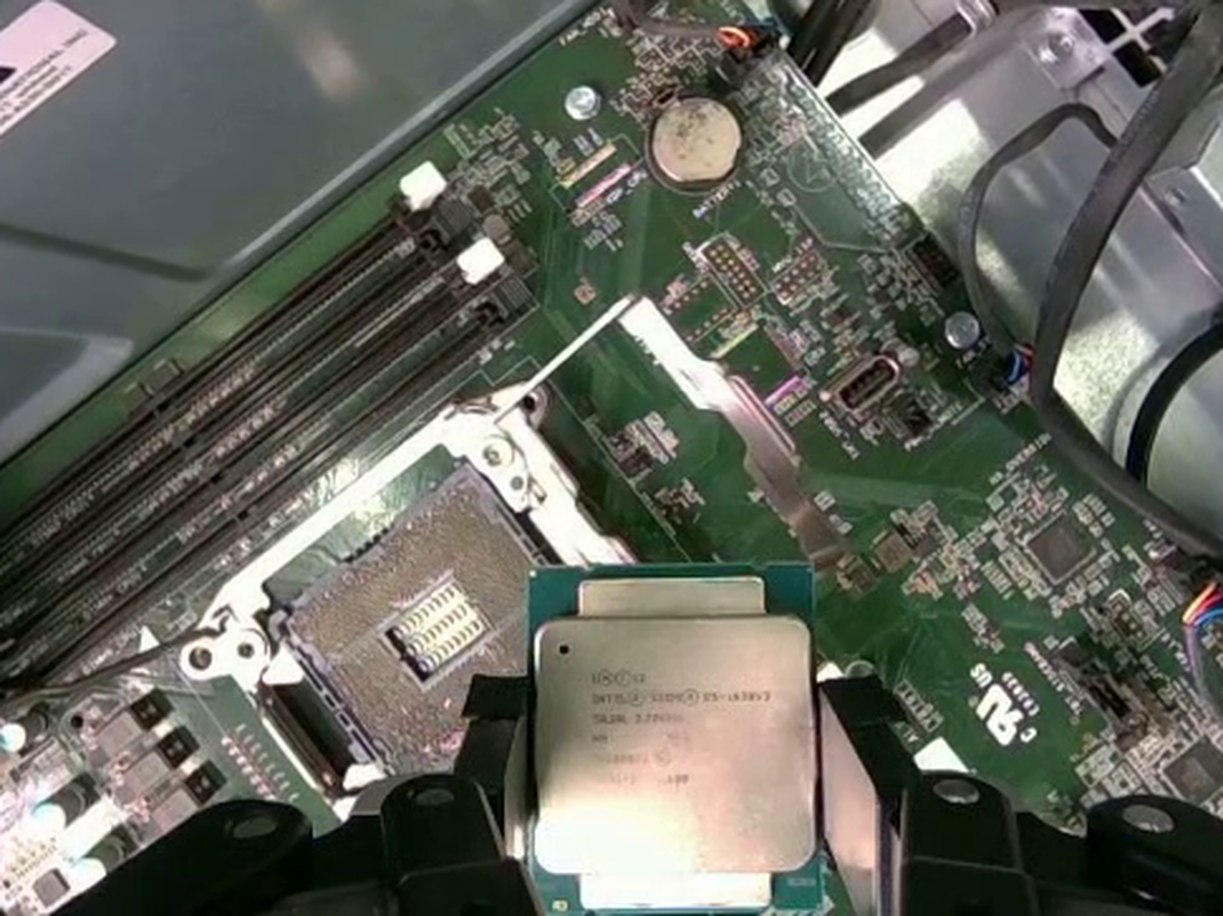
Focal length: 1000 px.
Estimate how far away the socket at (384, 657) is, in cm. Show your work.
True size ≈ 6.8 cm
Edges: (283, 722), (537, 561)
Size in pixels = √((537 − 283)² + (722 − 561)²) = 301 px
Distance = focal length × true size ÷ size in pixels = 1000 × 6.8 ÷ 301 = 22.6 cm
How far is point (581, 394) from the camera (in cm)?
22.7
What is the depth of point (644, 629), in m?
0.151
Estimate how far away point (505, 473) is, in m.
0.221
